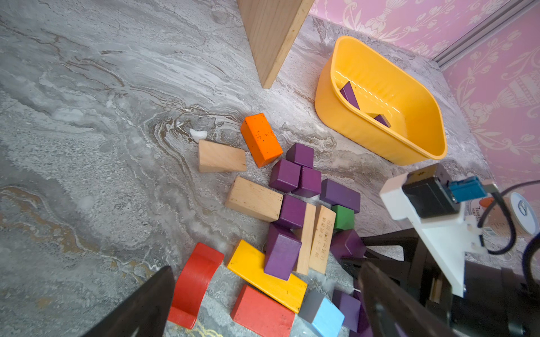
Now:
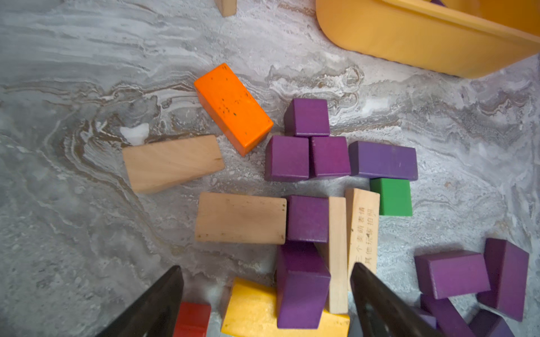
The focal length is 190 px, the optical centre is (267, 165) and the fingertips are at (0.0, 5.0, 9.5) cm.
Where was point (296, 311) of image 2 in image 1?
[277, 263]
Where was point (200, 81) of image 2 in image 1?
[248, 117]
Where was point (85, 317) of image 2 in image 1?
[138, 236]
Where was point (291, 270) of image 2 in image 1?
[280, 234]
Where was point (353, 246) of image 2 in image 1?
[316, 239]
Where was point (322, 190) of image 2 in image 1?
[303, 200]
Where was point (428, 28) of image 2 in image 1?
[371, 129]
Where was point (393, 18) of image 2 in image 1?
[354, 119]
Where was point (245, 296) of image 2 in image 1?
[247, 249]
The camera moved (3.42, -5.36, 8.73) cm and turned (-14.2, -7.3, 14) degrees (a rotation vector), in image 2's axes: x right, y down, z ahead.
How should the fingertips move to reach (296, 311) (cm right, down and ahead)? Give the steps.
Match in image 1: (277, 263)
Lens distortion: small
Corrected for the turn = (277, 263) rotated by (14.2, 7.3, -14) degrees = (316, 203)
Disparity in y = 203 - 311 = -108 px
Pixels from centre = 203 - 165 = 38 px
Depth = (focal length * move down - pixels from centre * move ahead) / disparity = (190 * (-5.36) - 38 * 8.73) / (-108) = (-1018.4 - 331.74) / (-108) = -1350.14 / (-108) = 12.5 cm
Right of the camera: about 1.9 cm
Down from the camera: about 9.0 cm
Offset = (right, down, depth) - fingertips = (1.9, 9.0, 12.5) - (0.0, 5.0, 9.5) = (1.9, 4.0, 3.0) cm
Is that point where the fingertips would close? no
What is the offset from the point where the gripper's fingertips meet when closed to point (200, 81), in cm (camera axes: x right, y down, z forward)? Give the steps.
Match in image 1: (248, 117)
Lens distortion: small
Corrected for the turn = (248, 117) rotated by (14.2, 7.3, -14) degrees = (253, 67)
Disparity in x = 253 - 200 = 53 px
Pixels from centre = 253 - 267 = -14 px
Depth = (focal length * move right - pixels from centre * move ahead) / disparity = (190 * 3.42 - (-14) * 8.73) / 53 = (649.8 - (-122.22)) / 53 = 772.02 / 53 = 14.6 cm
Right of the camera: about -5.2 cm
Down from the camera: about -6.1 cm
Offset = (right, down, depth) - fingertips = (-5.2, -6.1, 14.6) - (0.0, 5.0, 9.5) = (-5.2, -11.1, 5.1) cm
Is that point where the fingertips would close? no
